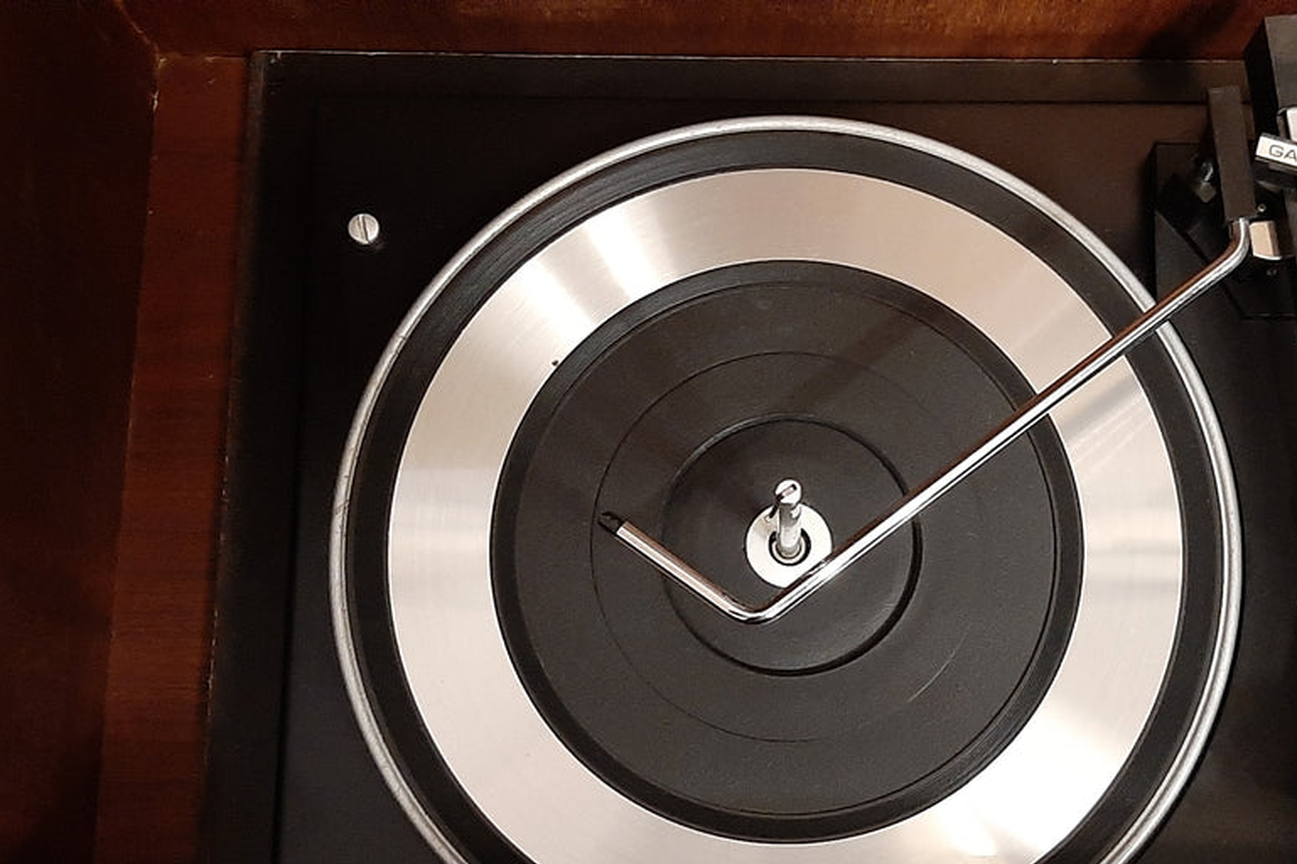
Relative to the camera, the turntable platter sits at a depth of 51.0 cm.
